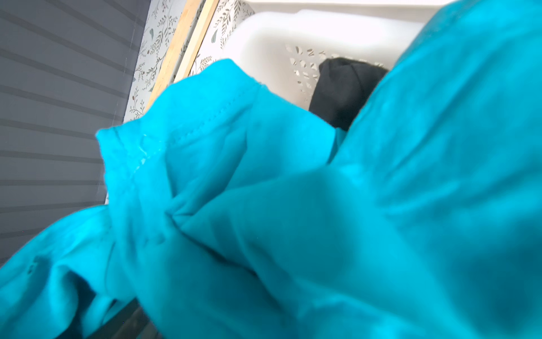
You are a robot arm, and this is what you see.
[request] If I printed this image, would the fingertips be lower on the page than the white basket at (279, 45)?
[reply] Yes.
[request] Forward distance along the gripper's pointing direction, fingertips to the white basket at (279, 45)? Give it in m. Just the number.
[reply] 0.123
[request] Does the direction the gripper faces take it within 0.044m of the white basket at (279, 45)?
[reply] No.
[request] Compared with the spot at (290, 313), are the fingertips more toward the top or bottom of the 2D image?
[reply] Top.
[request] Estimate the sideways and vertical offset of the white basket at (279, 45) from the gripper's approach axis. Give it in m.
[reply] right: 0.007 / up: 0.103
